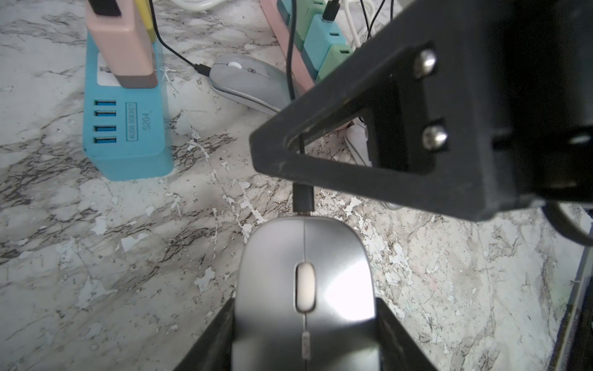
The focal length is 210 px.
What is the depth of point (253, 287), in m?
0.079
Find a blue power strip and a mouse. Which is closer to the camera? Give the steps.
Blue power strip: at (126, 139), depth ≈ 15.3 cm
Mouse: at (305, 311), depth ≈ 7.8 cm
Comparison: 7.8 < 15.3
Closer: mouse
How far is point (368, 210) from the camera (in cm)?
23.7
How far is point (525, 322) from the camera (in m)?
0.252
